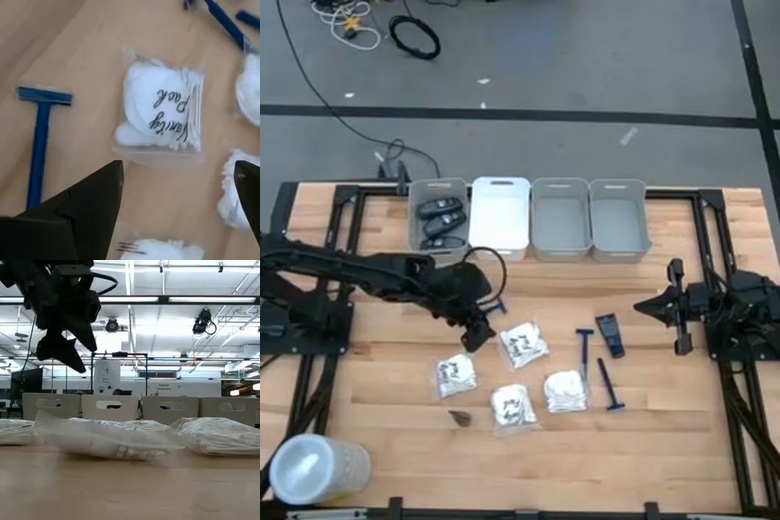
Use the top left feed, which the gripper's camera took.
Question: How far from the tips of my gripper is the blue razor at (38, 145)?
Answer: 122 mm

